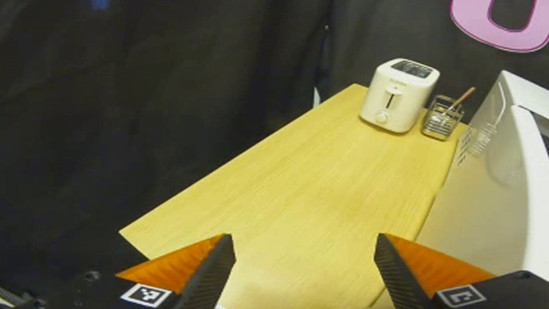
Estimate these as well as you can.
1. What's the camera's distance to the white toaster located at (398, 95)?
Estimated at 48.6 centimeters.
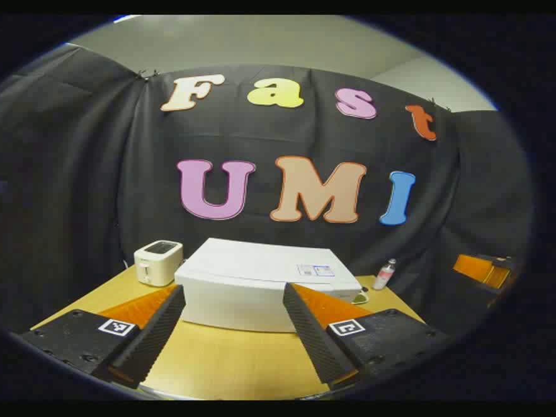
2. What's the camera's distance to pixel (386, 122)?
Estimated at 69.2 centimeters.
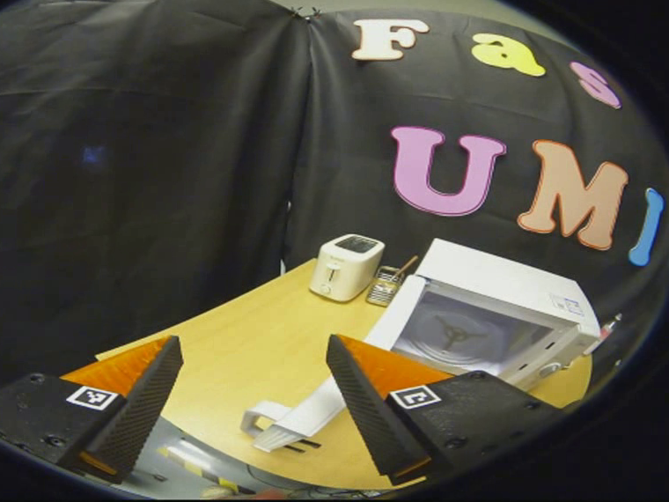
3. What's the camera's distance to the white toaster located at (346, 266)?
Estimated at 65.3 centimeters.
